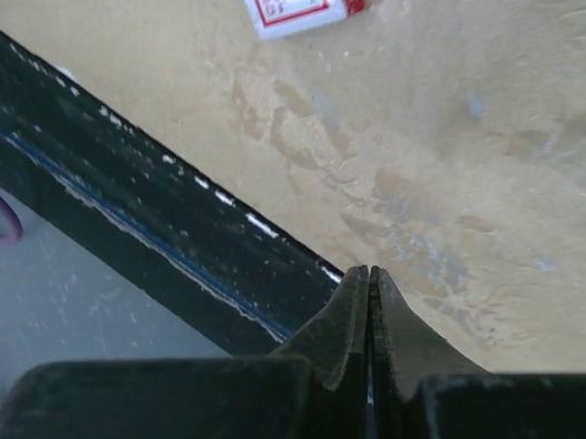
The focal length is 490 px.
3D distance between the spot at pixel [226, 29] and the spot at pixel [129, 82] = 68 mm
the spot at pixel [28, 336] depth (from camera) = 464 mm
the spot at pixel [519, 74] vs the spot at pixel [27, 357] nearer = The spot at pixel [519, 74]
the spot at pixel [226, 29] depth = 199 mm
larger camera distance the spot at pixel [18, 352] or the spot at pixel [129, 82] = The spot at pixel [18, 352]
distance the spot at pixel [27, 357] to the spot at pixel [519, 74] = 499 mm
